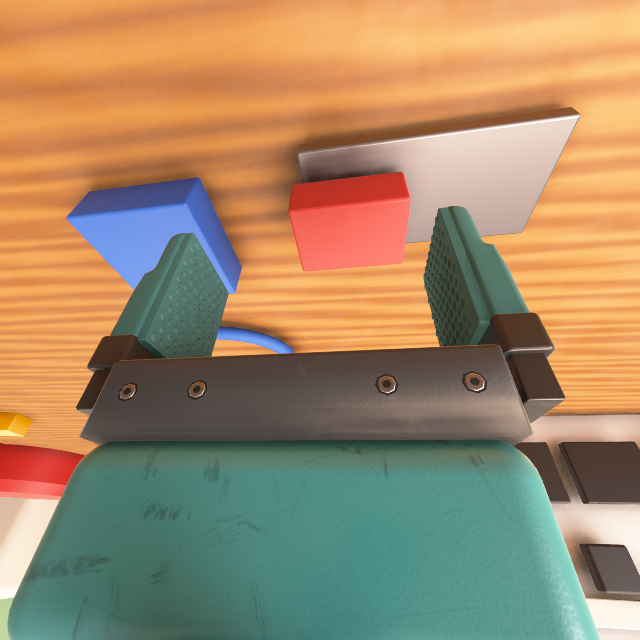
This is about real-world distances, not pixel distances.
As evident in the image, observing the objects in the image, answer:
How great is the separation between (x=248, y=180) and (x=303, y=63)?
0.08m

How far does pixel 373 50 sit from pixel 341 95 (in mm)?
25

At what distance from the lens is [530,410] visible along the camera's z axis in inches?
2.71

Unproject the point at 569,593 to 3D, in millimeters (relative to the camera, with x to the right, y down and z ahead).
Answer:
(35, 38, 41)

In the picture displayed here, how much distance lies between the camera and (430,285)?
0.12m

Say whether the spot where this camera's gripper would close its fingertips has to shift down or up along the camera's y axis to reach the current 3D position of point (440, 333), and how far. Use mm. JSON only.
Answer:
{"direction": "down", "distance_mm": 33}

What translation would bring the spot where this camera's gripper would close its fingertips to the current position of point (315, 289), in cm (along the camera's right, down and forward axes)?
(-0.3, -0.4, 17.8)

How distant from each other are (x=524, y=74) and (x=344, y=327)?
0.853 feet

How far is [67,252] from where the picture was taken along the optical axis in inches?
10.78

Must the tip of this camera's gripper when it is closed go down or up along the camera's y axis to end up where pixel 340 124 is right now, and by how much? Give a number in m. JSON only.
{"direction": "up", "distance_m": 0.094}

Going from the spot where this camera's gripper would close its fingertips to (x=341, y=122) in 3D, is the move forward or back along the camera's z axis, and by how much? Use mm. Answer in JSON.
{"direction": "forward", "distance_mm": 54}

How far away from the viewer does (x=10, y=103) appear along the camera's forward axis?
0.18 m

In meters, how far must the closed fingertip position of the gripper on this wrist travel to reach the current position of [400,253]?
0.09

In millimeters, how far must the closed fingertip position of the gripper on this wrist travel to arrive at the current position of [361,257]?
76

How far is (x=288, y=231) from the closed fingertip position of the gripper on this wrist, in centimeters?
13.2

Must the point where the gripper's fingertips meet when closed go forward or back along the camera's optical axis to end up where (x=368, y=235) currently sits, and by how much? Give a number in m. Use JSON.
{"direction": "forward", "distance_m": 0.054}

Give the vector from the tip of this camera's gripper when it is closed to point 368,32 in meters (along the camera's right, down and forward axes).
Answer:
(0.026, -0.119, 0.021)

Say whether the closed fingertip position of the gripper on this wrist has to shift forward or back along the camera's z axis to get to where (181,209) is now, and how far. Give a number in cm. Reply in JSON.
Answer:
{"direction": "forward", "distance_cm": 6.6}

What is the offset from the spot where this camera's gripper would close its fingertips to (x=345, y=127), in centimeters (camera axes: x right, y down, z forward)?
(1.8, -9.3, 5.6)

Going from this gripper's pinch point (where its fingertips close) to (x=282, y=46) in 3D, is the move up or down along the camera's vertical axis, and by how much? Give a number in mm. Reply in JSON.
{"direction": "up", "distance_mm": 116}
